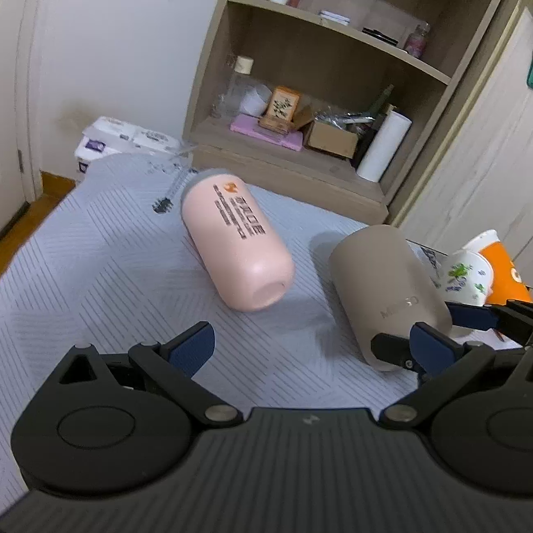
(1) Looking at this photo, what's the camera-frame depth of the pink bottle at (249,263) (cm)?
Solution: 19.9 cm
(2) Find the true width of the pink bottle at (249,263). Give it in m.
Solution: 0.058 m
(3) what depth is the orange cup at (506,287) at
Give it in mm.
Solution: 323 mm
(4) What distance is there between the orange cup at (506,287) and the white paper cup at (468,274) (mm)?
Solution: 86 mm
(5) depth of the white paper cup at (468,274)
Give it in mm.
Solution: 293 mm
